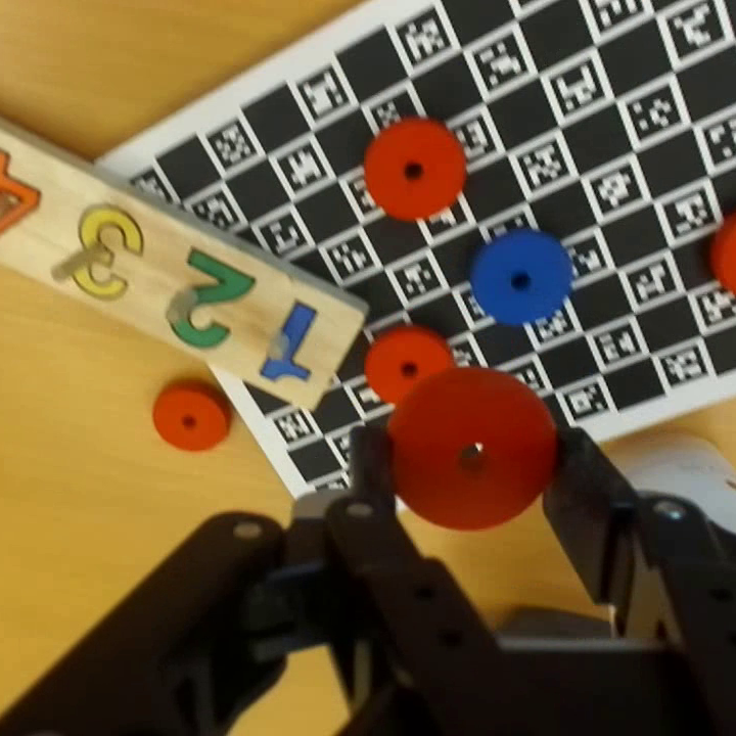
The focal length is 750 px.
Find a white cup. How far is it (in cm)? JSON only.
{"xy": [684, 471], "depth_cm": 30.8}
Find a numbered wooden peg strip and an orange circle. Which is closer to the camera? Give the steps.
Numbered wooden peg strip: at (55, 209), depth: about 29.3 cm
Orange circle: at (464, 419), depth: about 16.1 cm
Compare the depths: 16.1 < 29.3
Answer: orange circle
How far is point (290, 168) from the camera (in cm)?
28.6
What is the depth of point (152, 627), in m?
0.096
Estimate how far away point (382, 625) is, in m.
0.091
